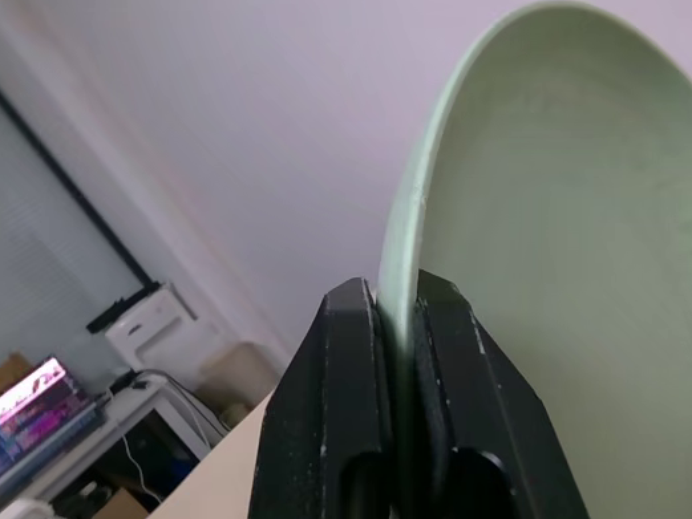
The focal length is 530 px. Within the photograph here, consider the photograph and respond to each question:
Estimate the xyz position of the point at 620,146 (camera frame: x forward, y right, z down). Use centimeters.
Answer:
(17.3, 9.0, -3.7)

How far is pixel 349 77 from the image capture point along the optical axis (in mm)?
865

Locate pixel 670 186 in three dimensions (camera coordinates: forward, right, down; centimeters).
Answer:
(18.3, 11.3, -2.5)

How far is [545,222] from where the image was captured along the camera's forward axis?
0.501 feet

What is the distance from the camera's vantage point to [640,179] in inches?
7.05

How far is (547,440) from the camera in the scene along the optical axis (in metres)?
0.062

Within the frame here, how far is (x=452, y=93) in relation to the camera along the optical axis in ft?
0.315

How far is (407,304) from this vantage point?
0.076 meters

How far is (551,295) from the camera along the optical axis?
151 millimetres

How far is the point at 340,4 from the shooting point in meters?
0.803

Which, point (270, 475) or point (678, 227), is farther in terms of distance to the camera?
point (678, 227)

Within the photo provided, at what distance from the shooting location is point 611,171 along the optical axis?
173mm

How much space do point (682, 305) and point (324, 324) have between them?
0.546 feet

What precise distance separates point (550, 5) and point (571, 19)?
0.014 m

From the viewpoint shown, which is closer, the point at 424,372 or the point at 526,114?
the point at 424,372

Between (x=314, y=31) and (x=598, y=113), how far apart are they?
771mm

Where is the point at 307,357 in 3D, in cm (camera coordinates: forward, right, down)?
(7.1, -0.5, 1.3)

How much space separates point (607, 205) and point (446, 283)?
119 millimetres

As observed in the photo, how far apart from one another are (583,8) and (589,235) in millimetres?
67
